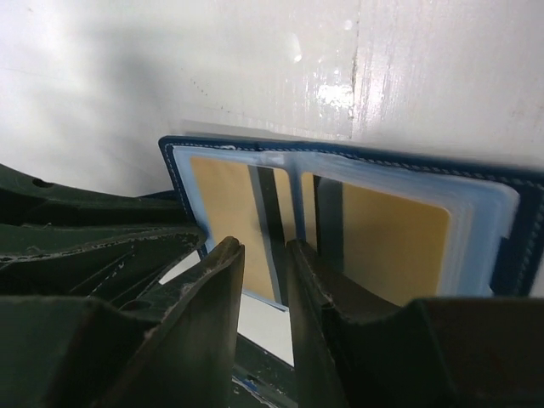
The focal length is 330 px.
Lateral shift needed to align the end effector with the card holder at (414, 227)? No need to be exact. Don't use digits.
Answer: two inches to the right
